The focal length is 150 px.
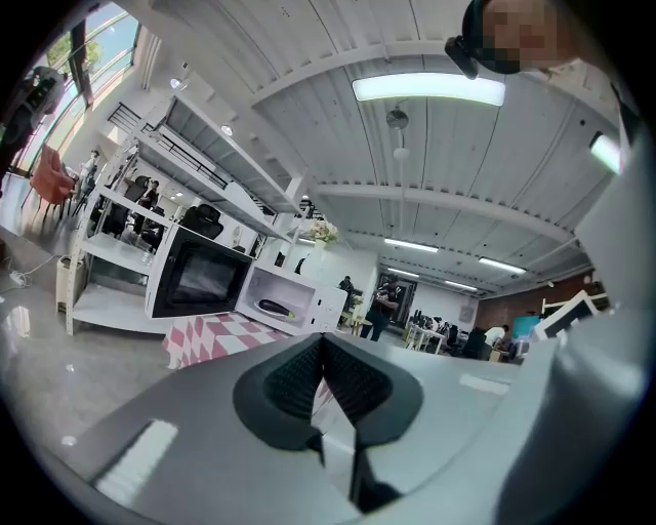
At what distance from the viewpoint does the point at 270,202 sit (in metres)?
2.067

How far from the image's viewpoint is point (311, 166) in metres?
2.545

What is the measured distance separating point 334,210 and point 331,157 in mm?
1590

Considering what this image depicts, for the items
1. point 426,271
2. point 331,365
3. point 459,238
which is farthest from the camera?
point 426,271

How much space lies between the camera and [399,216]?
9.756 feet

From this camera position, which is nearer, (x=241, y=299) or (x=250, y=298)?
(x=241, y=299)

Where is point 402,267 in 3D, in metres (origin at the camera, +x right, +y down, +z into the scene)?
(2.495, 0.307, 4.635)

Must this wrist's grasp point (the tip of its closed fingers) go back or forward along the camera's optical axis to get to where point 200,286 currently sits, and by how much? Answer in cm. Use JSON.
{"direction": "forward", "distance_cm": 28.3}

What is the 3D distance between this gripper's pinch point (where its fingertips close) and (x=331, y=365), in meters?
0.028

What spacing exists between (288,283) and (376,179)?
7.641 feet

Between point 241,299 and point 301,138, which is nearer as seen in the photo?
point 241,299

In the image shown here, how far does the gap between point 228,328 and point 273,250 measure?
1.920 metres

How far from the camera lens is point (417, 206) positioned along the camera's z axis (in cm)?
245.1

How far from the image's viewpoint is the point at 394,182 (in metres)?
2.211

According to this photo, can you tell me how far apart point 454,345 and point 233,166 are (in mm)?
7029

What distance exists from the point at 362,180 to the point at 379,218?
1.163 m

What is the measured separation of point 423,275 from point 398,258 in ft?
3.282

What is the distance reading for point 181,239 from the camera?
11.43 inches

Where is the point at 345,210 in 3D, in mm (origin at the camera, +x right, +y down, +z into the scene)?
(507, -1111, 3546)

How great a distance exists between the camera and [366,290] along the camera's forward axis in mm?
4465

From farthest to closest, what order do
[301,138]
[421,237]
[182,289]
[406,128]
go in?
[421,237]
[301,138]
[406,128]
[182,289]

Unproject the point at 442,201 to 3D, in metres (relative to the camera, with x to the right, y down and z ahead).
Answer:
(1.763, -0.841, 1.908)

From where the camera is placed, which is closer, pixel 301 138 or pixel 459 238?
pixel 301 138

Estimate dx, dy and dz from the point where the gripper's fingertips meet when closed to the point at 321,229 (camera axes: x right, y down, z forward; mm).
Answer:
(-24, -195, 648)

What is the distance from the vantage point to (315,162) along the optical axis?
2.415 meters

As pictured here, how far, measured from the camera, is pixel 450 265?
3859 mm

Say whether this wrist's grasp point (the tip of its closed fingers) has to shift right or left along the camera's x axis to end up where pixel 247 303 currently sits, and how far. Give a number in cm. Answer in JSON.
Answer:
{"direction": "left", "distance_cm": 34.1}
